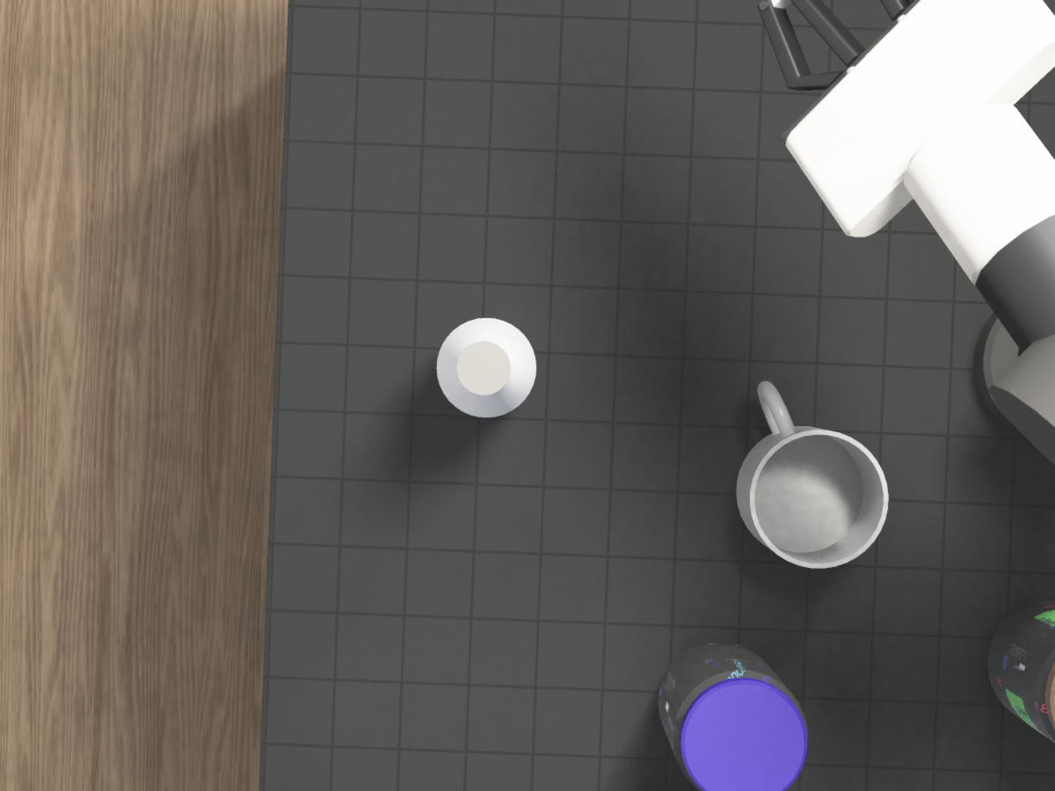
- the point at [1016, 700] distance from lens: 1.3m
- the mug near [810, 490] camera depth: 1.3m
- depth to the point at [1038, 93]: 1.3m
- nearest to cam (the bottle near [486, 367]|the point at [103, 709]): The bottle near [486, 367]
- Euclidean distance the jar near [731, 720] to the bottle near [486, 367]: 0.3m
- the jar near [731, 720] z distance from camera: 1.2m
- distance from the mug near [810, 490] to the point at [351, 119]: 0.4m
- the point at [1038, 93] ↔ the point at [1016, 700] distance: 0.4m
